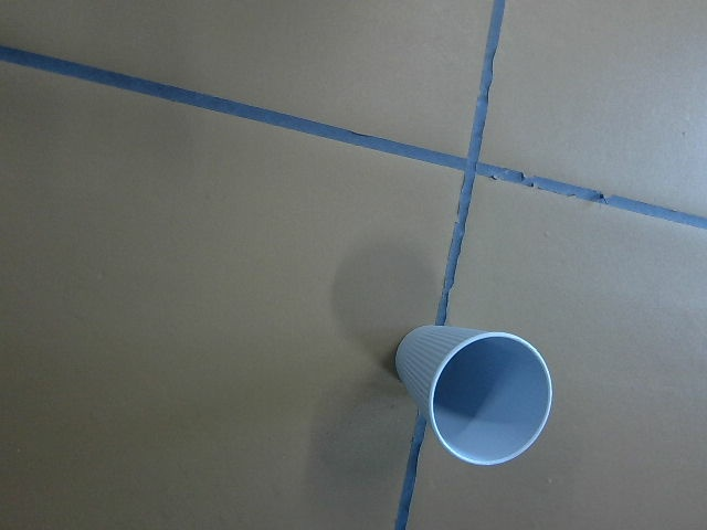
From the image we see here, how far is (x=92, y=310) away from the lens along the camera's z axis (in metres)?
0.357

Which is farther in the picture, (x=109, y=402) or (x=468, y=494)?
(x=468, y=494)

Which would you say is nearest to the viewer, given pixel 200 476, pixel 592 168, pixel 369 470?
pixel 200 476

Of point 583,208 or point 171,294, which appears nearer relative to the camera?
point 171,294

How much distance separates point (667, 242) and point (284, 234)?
0.348 meters

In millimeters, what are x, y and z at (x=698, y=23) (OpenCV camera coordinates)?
(312, -222, 461)

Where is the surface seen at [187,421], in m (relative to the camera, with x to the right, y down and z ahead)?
(-0.122, 0.113, 0.377)

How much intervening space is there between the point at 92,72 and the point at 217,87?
82mm

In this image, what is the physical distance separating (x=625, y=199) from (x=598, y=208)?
29 millimetres

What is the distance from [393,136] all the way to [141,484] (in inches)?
12.60

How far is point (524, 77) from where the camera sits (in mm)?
424

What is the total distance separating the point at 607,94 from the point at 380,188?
0.723 ft

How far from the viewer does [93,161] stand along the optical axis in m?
0.352

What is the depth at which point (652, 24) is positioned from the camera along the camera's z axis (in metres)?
0.450

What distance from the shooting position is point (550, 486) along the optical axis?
455mm

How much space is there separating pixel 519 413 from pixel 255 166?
254 millimetres

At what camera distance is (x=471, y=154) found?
1.368ft

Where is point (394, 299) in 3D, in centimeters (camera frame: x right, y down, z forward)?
(3.3, 2.5, 40.9)

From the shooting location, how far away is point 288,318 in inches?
15.36

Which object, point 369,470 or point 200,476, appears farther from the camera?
point 369,470

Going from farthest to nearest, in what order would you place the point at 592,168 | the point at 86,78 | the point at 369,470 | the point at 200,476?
the point at 592,168 → the point at 369,470 → the point at 200,476 → the point at 86,78

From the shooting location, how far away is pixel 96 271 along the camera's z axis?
35.6 cm

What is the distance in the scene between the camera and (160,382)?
14.60 inches
